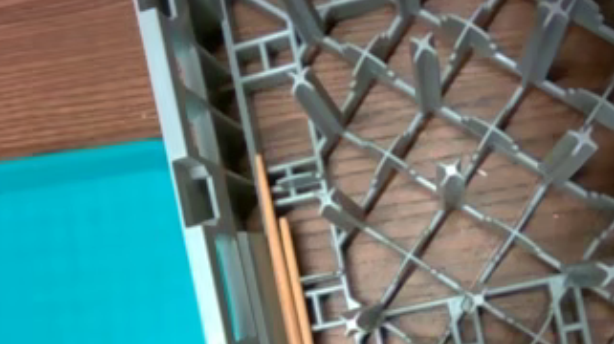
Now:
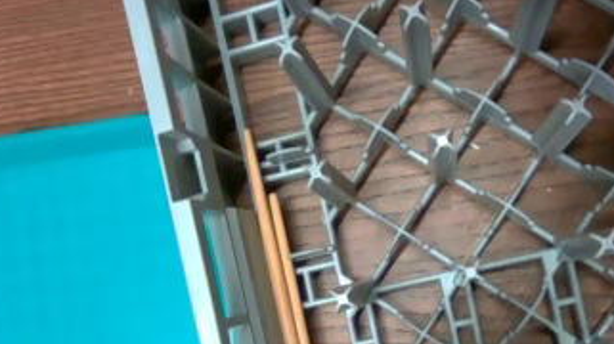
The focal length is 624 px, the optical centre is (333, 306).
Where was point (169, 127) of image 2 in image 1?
[183, 154]
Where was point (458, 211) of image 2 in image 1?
[465, 236]
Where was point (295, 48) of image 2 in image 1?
[307, 78]
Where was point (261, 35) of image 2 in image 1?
[272, 63]
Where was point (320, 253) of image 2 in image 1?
[329, 276]
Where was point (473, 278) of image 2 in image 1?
[480, 304]
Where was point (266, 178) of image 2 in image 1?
[277, 203]
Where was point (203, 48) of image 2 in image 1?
[216, 76]
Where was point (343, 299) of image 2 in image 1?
[352, 323]
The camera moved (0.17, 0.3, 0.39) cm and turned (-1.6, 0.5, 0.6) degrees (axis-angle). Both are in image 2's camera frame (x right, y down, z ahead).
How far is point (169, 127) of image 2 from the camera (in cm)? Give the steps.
Match in image 1: (183, 154)
Lens distortion: small
Corrected for the turn = (183, 154) rotated by (1.6, -0.5, -0.6) degrees = (174, 137)
Shift in y = 137 - 127 = 10 px
Pixels from centre = 137 - 306 = -169 px
Depth = (focal length * move down - pixels from centre * move ahead) / shift = (624 * 0.3 - (-169) * 0.39) / 10 = (187.2 - (-65.91)) / 10 = 253.11 / 10 = 25.3 cm
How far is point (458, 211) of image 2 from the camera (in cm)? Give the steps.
Match in image 1: (465, 236)
Lens distortion: small
Corrected for the turn = (465, 236) rotated by (1.6, -0.5, -0.6) degrees = (459, 217)
Shift in y = 217 - 211 = 6 px, too small to triangulate
Estimated depth ~ 32.8 cm
